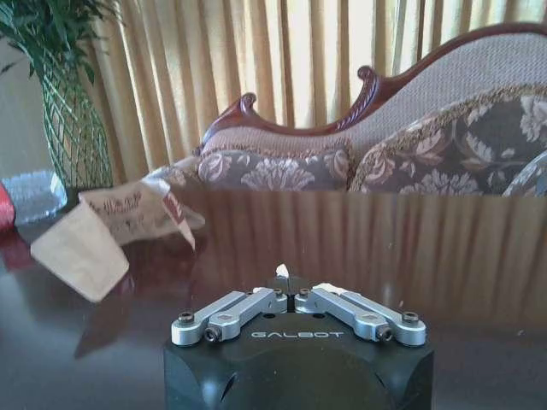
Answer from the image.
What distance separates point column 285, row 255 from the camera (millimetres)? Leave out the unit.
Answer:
317
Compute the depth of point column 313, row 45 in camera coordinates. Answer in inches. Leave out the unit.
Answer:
77.6
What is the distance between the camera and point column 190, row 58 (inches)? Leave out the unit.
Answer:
88.0
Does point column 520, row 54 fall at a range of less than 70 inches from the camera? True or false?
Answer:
true
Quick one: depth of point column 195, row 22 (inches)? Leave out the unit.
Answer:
83.8
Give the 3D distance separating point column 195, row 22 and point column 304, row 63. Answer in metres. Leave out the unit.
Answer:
0.765
